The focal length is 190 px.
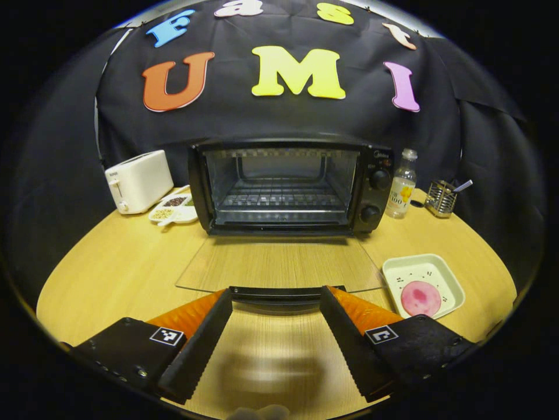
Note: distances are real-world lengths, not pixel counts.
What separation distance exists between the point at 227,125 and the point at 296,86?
0.280 m

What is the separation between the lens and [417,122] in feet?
1.735

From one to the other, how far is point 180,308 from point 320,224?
267mm

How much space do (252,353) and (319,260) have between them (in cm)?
19.2

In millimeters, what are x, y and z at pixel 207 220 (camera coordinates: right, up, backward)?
(-128, -21, -314)

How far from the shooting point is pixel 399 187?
1.149 ft

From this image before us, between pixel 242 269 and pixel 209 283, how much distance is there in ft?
0.186

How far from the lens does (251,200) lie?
370 mm

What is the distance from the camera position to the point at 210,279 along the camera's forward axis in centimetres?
24.5

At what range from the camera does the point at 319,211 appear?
329mm

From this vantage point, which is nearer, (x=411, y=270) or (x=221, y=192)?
(x=411, y=270)

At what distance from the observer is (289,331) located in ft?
0.558

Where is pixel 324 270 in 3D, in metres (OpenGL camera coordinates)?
(0.069, -0.105, -0.263)

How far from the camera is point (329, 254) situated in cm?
29.8

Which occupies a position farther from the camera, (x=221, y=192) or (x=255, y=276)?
(x=221, y=192)

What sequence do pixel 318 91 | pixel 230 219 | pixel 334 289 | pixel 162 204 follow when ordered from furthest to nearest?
pixel 318 91 > pixel 162 204 > pixel 230 219 > pixel 334 289

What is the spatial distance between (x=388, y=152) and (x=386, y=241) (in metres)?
0.192

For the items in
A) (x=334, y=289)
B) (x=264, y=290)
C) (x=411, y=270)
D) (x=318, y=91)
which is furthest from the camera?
(x=318, y=91)

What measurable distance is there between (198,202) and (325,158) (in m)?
0.333

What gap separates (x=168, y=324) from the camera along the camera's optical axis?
0.075 m

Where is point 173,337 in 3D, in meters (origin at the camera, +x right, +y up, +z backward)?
(-0.051, -0.070, -0.058)

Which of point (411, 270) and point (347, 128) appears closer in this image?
point (411, 270)

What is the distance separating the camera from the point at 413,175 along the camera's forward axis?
0.336 m
